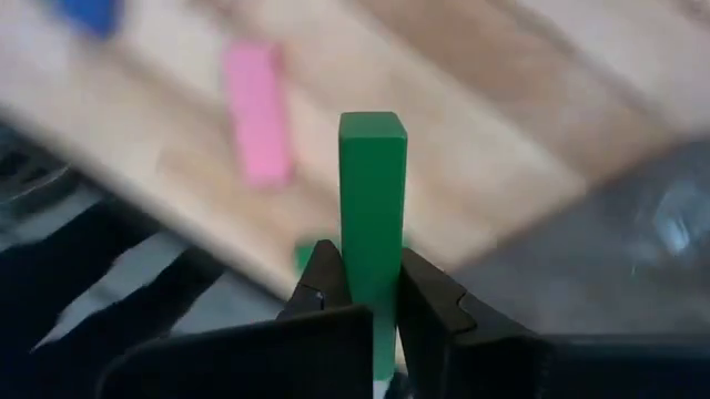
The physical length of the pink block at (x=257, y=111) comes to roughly 85 mm.
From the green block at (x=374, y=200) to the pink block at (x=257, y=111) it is 135 mm.
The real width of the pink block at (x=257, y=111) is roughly 30 mm.
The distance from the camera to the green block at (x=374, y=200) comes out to 85 mm.
